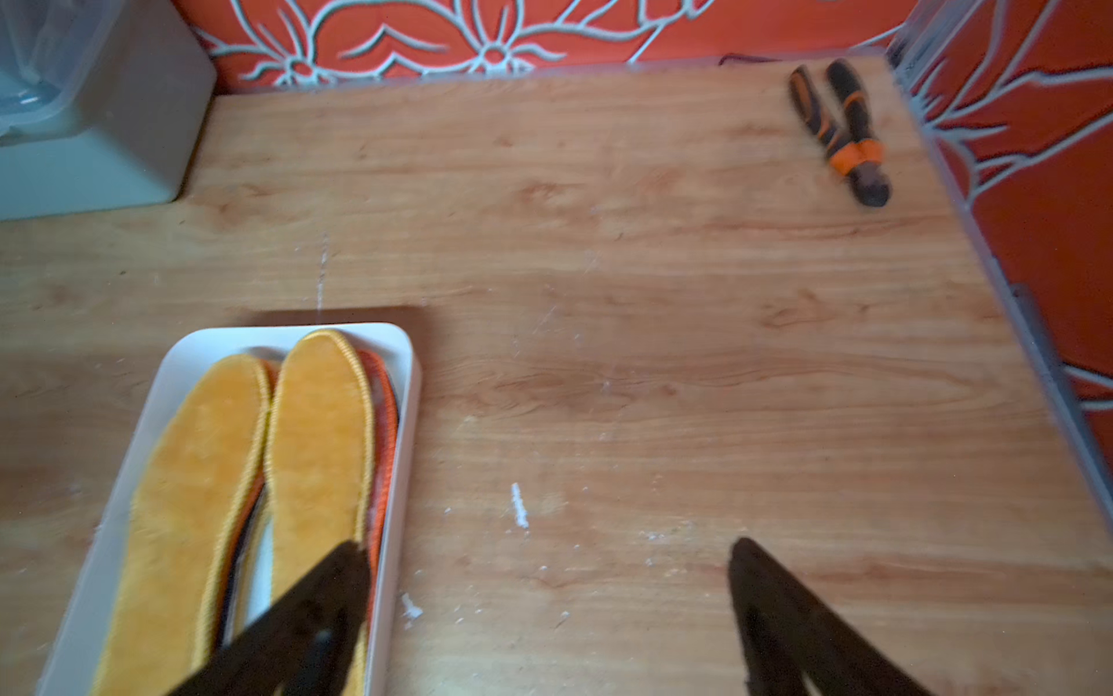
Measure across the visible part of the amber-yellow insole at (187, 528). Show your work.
True size ≈ 7.0 cm
Opposite edges: (131, 514), (233, 541)
Size in pixels = √((233 - 131)² + (541 - 514)²) = 106 px
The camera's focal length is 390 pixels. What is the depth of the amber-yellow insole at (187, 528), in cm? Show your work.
Distance = focal length · true size / size in pixels = 390 · 7.0 / 106 = 25.8 cm
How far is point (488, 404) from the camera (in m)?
0.30
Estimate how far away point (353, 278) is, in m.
0.35
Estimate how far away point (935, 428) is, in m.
0.28
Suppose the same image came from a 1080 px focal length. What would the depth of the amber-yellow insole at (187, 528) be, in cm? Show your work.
Distance = focal length · true size / size in pixels = 1080 · 7.0 / 106 = 71.3 cm
